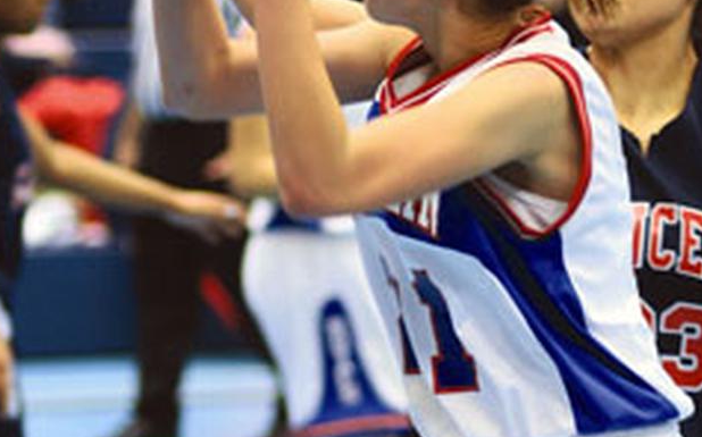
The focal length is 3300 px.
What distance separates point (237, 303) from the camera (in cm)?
1046

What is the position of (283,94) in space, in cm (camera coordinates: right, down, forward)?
(-7, -13, 353)

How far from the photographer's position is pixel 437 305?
13.2 feet

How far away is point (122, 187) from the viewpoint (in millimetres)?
7173

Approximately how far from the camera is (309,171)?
3.55m

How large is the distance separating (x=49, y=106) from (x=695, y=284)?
9.48m

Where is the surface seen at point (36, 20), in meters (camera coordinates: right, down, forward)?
(-0.66, -0.41, 6.91)

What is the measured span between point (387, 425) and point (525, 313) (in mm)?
3642

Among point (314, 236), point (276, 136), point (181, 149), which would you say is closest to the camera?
point (276, 136)

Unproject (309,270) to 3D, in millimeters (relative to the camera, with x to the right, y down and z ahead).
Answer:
(-99, 125, 7869)

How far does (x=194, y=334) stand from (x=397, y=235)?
9592 mm

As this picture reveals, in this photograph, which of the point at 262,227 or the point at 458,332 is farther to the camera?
the point at 262,227

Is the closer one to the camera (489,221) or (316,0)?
(489,221)

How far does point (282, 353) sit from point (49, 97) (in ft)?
20.5

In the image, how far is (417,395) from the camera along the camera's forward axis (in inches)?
163

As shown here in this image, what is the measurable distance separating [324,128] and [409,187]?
0.45 ft

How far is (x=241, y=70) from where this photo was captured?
4.48m

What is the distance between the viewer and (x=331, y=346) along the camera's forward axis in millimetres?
7818

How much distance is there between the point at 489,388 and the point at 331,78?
2.11ft

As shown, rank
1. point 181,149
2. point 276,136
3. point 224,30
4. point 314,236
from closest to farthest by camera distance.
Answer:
point 276,136 → point 224,30 → point 314,236 → point 181,149

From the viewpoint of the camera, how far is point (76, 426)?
1165 cm

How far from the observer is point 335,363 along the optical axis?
7.81 meters

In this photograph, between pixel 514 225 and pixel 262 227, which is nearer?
pixel 514 225
